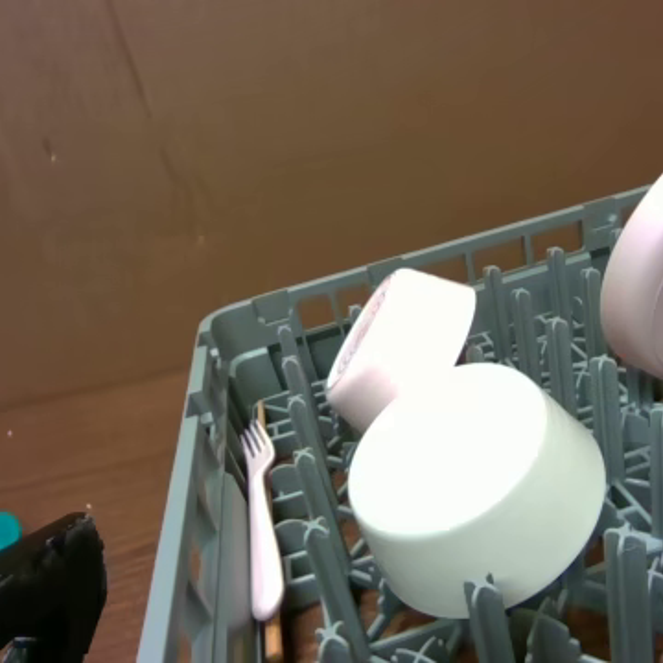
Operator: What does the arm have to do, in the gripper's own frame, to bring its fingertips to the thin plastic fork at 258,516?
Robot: 7.2 centimetres left / 16.4 centimetres down / 18.9 centimetres forward
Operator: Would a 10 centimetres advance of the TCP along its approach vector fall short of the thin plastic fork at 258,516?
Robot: yes
